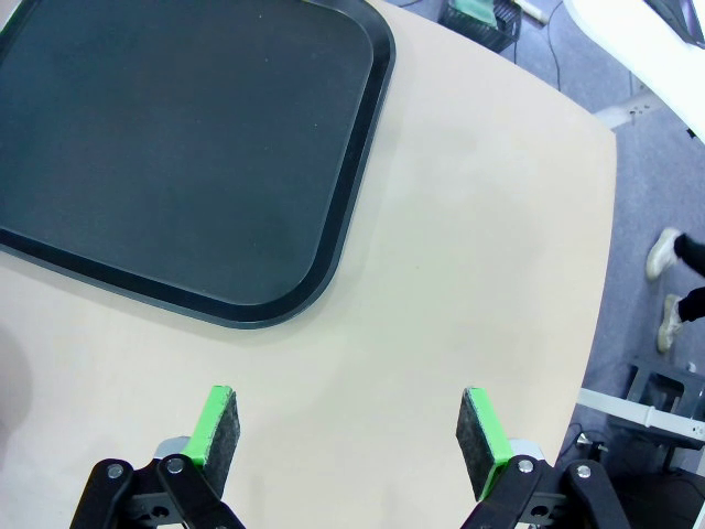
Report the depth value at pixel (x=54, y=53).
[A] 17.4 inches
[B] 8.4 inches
B
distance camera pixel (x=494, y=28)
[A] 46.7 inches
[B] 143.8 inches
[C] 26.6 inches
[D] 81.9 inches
A
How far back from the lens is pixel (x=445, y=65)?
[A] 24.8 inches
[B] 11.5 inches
B
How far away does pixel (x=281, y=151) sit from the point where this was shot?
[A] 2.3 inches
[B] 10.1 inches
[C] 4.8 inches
B
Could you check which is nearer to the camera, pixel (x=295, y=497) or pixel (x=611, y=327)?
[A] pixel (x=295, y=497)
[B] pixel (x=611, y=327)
A
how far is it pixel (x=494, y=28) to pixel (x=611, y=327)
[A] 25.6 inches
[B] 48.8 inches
B
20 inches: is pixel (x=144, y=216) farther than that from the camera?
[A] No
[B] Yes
A
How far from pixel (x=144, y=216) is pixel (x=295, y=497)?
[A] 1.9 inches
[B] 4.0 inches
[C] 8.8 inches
C
